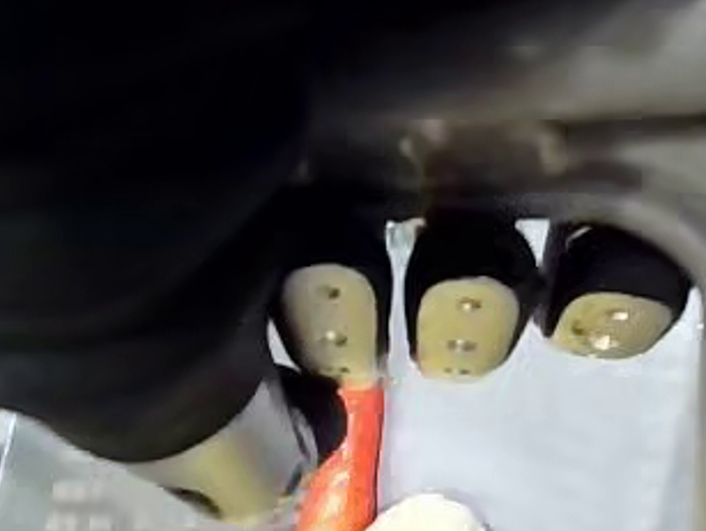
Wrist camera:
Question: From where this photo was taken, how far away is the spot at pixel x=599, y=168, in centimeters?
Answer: 6.8 cm.

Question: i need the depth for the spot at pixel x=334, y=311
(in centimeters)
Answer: 8.7 cm.

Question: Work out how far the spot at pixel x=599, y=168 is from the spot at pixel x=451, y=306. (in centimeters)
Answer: 2.6 cm.

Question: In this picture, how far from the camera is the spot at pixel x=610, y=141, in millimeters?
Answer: 66 mm.

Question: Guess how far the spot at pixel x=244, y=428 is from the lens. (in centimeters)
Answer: 8.1 cm.

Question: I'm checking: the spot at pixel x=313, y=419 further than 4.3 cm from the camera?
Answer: Yep.

